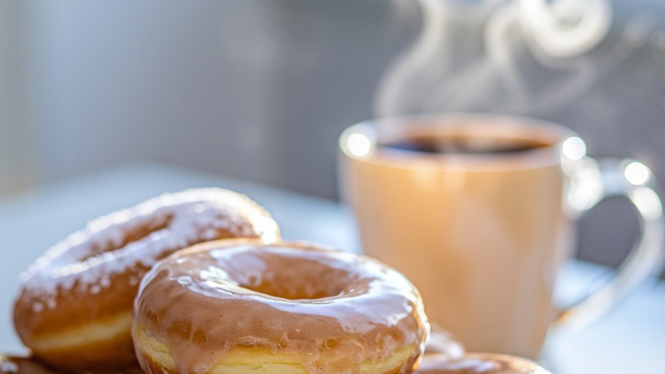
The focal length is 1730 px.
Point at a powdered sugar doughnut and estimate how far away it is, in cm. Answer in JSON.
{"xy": [113, 275], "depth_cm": 56.9}
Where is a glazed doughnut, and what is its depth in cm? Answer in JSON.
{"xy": [276, 325], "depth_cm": 50.9}
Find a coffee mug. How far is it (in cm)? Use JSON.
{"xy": [491, 218], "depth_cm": 67.6}
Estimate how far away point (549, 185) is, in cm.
67.8
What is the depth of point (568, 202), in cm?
69.3
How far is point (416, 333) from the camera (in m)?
0.53
